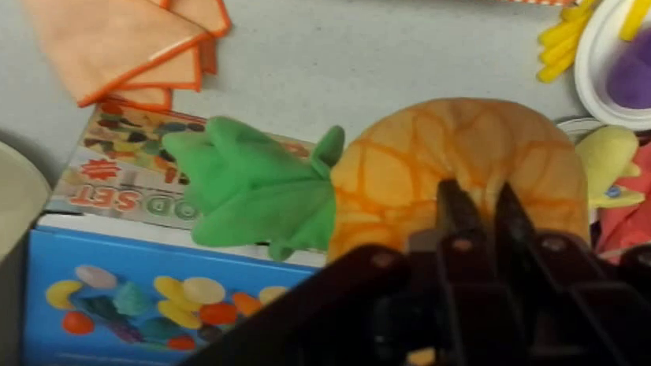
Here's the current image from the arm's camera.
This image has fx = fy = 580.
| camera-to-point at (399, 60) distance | 20.7 inches |
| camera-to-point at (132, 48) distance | 18.6 inches |
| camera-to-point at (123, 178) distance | 17.5 inches |
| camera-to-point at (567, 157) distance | 6.5 inches |
